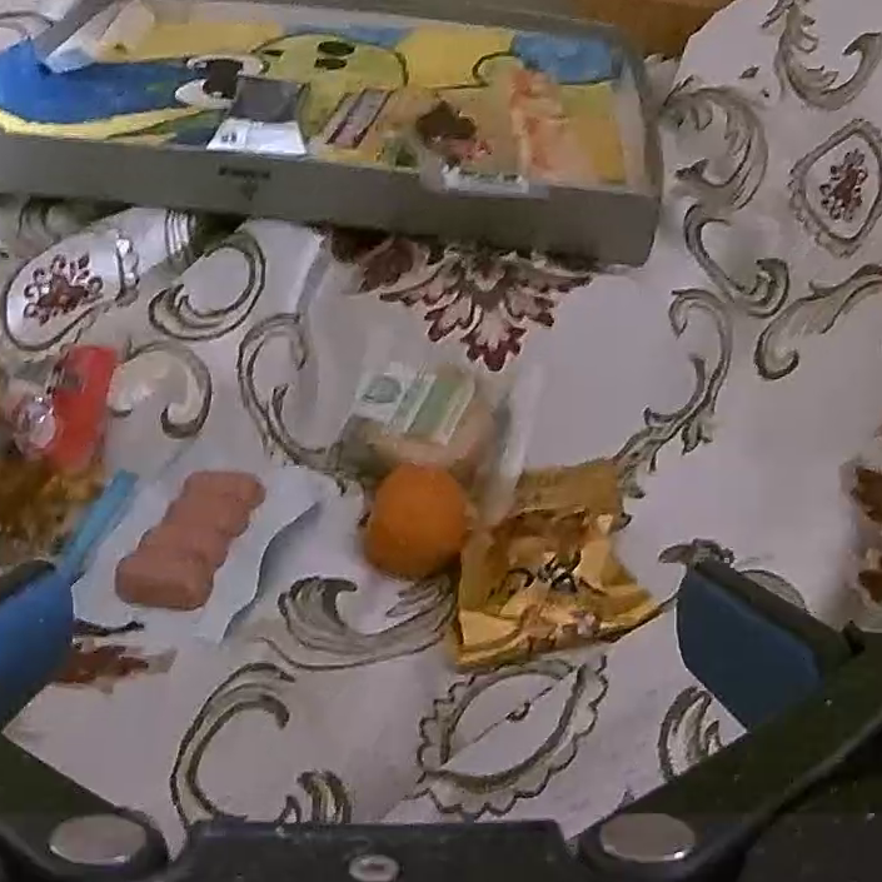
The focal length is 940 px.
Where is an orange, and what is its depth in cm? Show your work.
Location: (420, 516)
Opposite edges: (400, 577), (435, 468)
Size in the image = √((435 - 400)² + (577 - 468)²) = 114 px
Physical size ≈ 3.8 cm
Depth = focal length · physical size / size in the image = 940 · 3.8 / 114 = 31.3 cm
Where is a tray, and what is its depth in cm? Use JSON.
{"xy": [297, 204], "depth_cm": 41.2}
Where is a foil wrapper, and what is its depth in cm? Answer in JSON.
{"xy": [539, 571], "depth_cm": 28.8}
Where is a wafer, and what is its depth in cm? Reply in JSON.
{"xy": [193, 541], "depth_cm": 29.9}
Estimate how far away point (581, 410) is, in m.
0.363
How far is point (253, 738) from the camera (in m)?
0.225
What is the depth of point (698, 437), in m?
0.352
